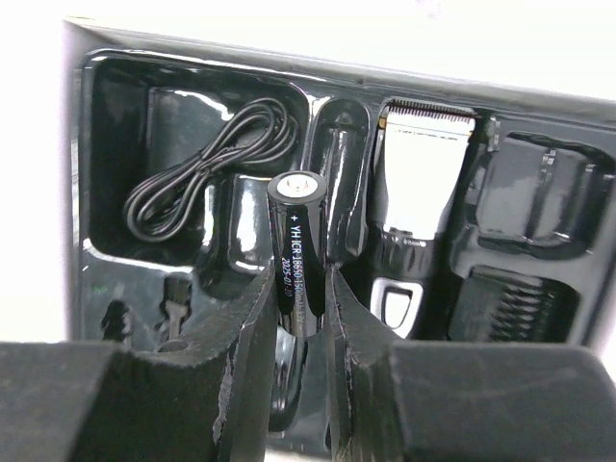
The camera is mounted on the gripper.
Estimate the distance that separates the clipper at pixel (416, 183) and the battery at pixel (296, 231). About 8.2 cm.
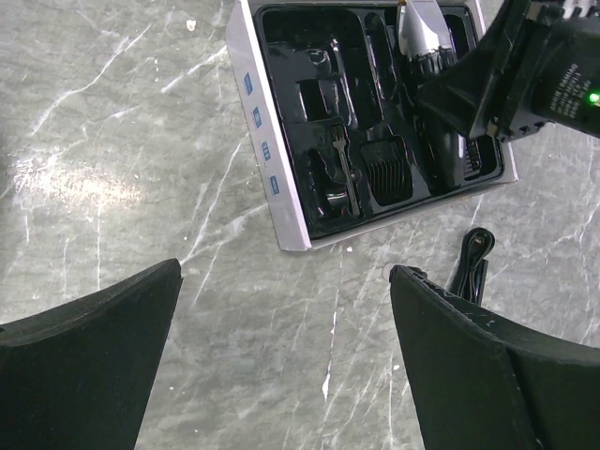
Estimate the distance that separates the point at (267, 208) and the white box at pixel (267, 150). About 6.1 cm.
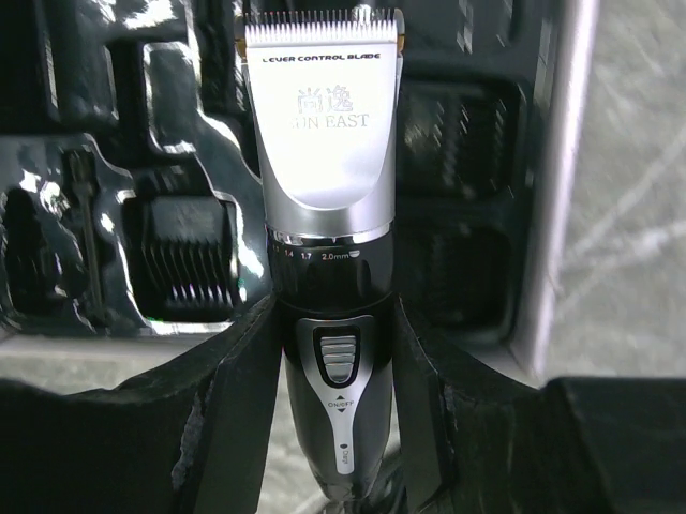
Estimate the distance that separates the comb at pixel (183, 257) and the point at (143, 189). About 3.6 cm.
